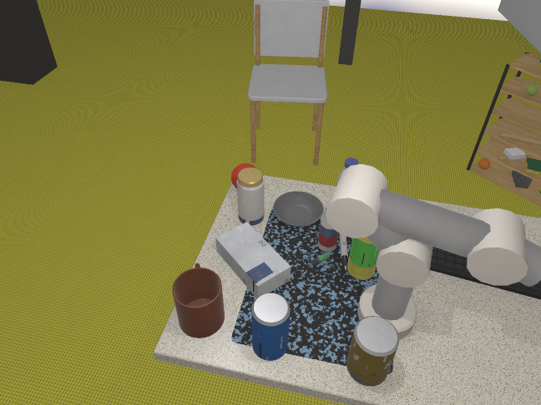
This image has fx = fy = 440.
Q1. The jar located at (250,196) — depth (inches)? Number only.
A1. 39.4

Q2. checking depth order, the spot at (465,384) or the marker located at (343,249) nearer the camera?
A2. spot at (465,384)

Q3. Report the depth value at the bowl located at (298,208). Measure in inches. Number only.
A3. 43.8

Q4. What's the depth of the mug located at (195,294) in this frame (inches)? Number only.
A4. 35.4

